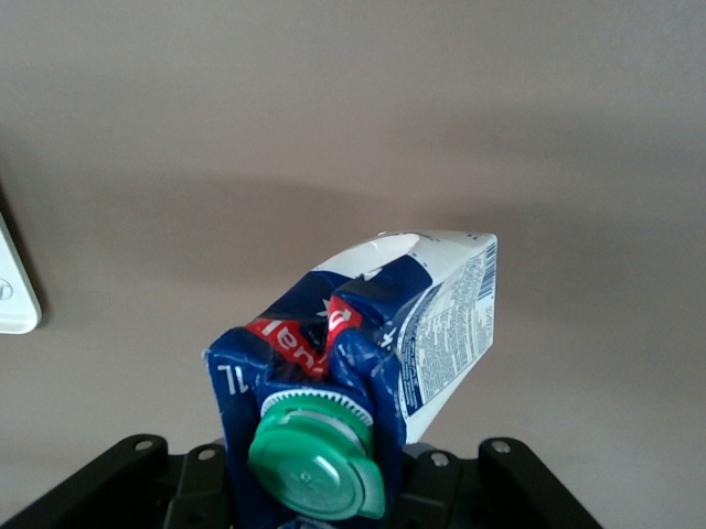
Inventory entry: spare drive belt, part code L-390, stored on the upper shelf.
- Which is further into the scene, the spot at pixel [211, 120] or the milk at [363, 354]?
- The spot at pixel [211, 120].
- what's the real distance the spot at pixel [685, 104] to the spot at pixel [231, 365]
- 36.7 centimetres.
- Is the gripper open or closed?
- Partly open, around the carton
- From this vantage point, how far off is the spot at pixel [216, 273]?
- 41.4 centimetres.
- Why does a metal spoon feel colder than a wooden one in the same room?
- Metal conducts heat away from your hand faster than wood does.
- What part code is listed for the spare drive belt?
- The spare drive belt's part code is L-390.
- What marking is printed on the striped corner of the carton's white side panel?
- There is a barcode made of dark parallel lines.
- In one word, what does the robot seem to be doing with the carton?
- Grasping
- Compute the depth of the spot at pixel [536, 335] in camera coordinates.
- 41.4 centimetres.
